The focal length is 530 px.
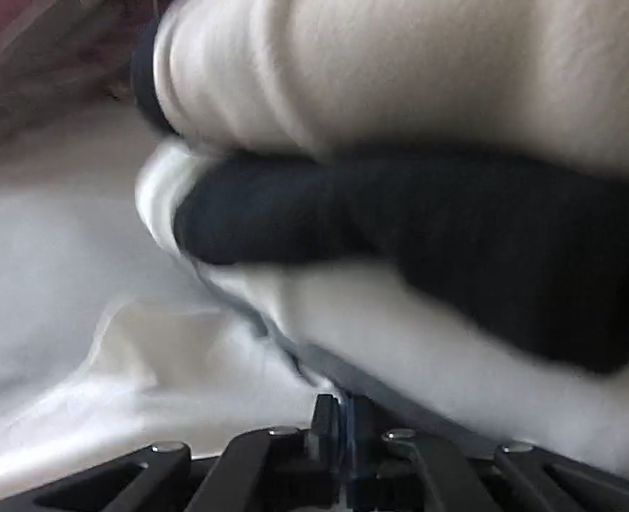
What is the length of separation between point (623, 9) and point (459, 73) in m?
0.03

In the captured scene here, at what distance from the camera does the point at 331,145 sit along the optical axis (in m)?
0.10

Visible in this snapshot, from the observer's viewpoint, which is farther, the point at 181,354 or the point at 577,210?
the point at 181,354

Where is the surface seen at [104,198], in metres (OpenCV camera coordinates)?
(-0.139, -0.039, 0.333)

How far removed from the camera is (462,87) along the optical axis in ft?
0.24

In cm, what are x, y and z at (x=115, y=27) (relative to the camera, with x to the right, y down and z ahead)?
(-27.0, -30.8, 63.8)

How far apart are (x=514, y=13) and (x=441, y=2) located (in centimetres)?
1.3

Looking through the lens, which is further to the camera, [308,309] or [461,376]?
[308,309]

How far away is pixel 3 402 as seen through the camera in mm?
183

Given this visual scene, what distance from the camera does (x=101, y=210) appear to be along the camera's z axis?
0.32 metres

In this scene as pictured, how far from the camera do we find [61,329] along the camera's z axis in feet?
0.72

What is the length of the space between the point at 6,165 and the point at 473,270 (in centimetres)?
50.1

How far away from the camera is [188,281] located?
0.793 feet

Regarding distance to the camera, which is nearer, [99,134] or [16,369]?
[16,369]

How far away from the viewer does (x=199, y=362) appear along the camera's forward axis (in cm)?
19.7

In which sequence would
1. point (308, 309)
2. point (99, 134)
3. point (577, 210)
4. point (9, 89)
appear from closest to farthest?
point (577, 210) < point (308, 309) < point (99, 134) < point (9, 89)

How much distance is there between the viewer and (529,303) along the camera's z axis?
7.5 centimetres

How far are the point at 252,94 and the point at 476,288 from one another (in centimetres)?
6.1

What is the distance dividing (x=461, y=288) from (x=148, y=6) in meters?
0.70

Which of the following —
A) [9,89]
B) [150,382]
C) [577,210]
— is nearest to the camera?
[577,210]

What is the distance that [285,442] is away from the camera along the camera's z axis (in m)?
0.10

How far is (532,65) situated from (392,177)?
0.107 feet

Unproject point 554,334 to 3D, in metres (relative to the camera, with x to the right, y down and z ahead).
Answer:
(0.037, 0.012, 0.077)
